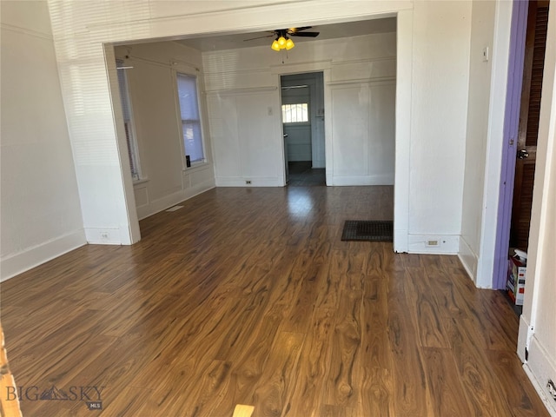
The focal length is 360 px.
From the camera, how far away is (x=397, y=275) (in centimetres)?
307

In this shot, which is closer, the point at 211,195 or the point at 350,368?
the point at 350,368

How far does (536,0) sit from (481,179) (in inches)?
49.4

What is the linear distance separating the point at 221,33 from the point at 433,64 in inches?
78.5

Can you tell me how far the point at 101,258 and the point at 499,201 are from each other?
3699mm

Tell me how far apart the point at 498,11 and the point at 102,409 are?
10.7 ft

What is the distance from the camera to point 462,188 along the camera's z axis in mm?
3289

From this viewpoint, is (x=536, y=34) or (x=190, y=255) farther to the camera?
(x=190, y=255)

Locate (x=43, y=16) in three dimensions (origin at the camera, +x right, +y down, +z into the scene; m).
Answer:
(-2.41, -1.97, 3.73)

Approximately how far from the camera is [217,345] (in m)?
2.22

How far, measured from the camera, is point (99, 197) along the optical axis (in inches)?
164

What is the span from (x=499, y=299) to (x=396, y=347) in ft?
3.33

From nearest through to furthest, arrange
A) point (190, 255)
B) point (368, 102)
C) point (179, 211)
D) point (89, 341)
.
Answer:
point (89, 341), point (190, 255), point (179, 211), point (368, 102)

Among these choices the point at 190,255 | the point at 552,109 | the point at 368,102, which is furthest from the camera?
the point at 368,102

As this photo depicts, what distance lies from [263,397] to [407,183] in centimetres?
238

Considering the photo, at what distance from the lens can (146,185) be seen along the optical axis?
5.53 metres

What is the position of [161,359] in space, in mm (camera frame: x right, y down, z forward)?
(-677, 873, 2105)

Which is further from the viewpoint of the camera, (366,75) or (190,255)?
(366,75)

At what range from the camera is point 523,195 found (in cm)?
281

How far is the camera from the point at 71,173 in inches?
161

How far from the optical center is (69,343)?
2.32 metres

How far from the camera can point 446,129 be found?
3232 millimetres

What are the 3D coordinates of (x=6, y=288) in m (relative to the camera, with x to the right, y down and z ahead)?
(-2.37, 0.70, 3.17)
